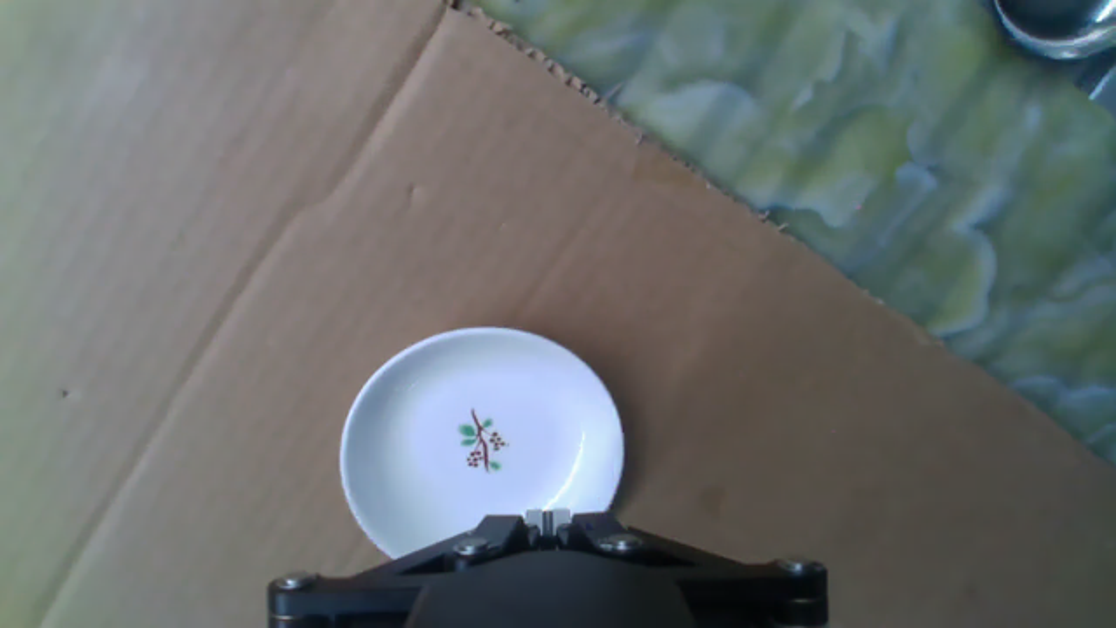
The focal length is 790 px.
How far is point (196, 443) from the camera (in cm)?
28.6
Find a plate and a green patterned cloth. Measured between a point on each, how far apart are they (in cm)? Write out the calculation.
Plate: at (482, 436), depth ≈ 29.7 cm
Green patterned cloth: at (858, 110), depth ≈ 29.5 cm
Offset across the image ≈ 18.6 cm
Depth offset = 29.7 − 29.5 = 0.2 cm
Total distance = √(offset across the image² + depth offset²) = √(18.6² + 0.2²) = 18.6 cm
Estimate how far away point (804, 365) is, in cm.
31.5
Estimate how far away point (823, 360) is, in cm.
31.5
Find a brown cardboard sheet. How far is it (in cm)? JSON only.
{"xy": [307, 229], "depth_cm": 26.9}
